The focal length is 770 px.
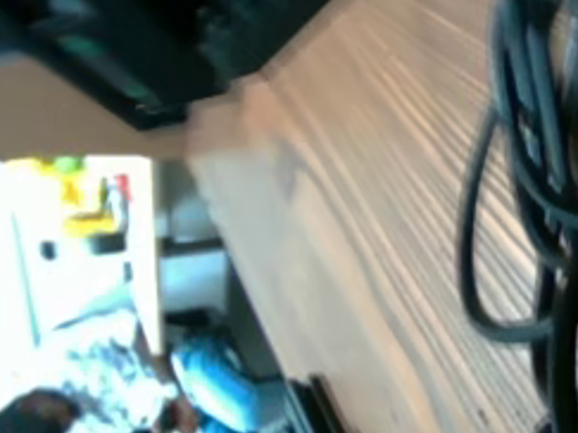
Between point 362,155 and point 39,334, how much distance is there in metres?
2.48

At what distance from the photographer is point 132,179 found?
2.21 meters

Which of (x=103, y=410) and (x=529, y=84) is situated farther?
(x=103, y=410)

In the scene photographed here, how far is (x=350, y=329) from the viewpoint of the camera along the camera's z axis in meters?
0.43

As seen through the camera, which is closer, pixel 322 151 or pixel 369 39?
pixel 369 39

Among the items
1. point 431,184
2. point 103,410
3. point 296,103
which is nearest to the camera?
point 431,184

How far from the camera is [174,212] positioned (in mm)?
2316

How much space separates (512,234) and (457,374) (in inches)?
3.09

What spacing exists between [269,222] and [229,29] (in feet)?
1.36

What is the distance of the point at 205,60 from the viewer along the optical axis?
0.495 feet

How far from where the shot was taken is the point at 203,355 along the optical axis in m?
2.44

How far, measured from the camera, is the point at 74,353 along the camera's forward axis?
258.4 centimetres

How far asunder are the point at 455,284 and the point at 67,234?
227.3cm

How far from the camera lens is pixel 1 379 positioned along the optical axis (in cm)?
278.6

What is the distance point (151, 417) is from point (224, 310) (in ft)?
1.43

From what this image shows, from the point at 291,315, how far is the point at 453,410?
0.760 ft

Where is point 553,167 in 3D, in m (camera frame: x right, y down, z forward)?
(0.074, -0.014, 0.209)

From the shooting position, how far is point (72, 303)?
2.56 meters

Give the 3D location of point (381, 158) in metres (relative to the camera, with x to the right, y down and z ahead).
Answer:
(0.044, -0.027, 0.358)

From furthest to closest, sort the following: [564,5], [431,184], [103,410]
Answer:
[103,410] → [431,184] → [564,5]

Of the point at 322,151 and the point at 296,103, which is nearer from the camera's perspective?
the point at 322,151

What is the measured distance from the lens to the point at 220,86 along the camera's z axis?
0.525 ft

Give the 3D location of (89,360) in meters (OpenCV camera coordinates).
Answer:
(-0.610, 0.458, 2.585)
